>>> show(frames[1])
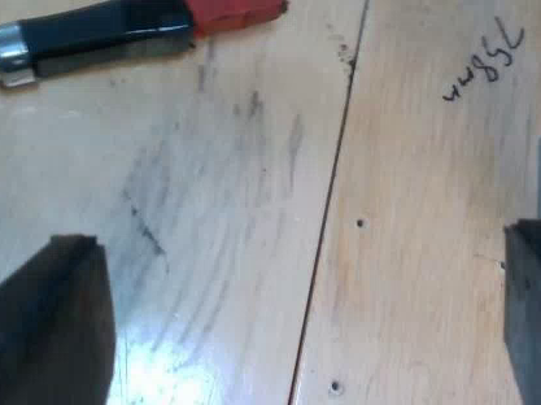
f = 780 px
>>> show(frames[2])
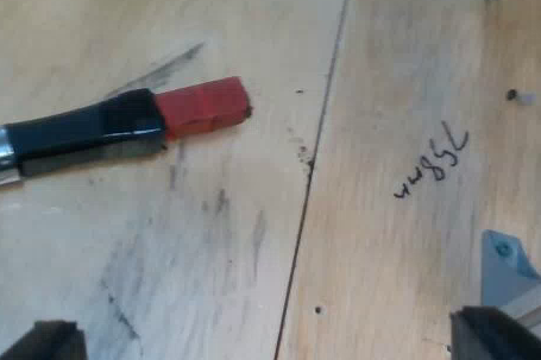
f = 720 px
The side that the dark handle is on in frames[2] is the left.
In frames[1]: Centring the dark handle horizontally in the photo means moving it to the right.
